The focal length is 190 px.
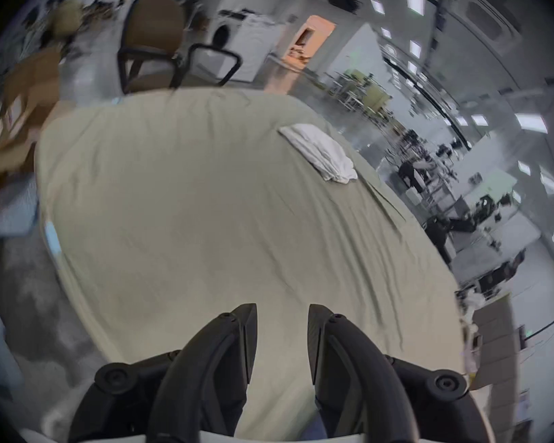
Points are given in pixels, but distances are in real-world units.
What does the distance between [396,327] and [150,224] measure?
1.763 feet

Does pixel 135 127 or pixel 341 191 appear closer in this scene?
pixel 135 127

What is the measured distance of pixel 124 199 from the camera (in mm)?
236

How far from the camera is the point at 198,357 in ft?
0.197

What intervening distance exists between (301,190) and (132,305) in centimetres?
39.7

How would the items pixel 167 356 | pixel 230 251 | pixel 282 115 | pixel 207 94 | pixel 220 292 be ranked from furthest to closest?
pixel 282 115 > pixel 207 94 > pixel 230 251 > pixel 220 292 > pixel 167 356

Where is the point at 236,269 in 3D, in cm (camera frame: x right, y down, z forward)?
(-5.8, 6.9, 26.9)

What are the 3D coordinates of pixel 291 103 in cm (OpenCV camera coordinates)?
(6.7, -59.3, 85.3)

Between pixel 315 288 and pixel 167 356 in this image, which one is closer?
pixel 167 356

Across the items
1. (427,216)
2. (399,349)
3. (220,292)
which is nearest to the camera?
(220,292)

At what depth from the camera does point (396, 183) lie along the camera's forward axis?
9.775 feet

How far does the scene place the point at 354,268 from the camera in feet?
1.278

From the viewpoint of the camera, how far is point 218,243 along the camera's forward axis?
0.277 meters

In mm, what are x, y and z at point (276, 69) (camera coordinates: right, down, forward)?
(-61, -3703, 3749)

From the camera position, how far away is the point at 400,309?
393 millimetres

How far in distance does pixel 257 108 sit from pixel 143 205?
544mm

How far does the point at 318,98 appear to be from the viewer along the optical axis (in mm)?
3738

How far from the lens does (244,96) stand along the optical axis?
2.102ft

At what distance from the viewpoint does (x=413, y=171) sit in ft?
10.128

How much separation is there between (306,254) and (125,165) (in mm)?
372

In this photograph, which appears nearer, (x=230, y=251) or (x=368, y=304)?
(x=230, y=251)

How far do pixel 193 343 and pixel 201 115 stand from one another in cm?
53.1

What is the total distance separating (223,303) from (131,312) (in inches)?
4.72
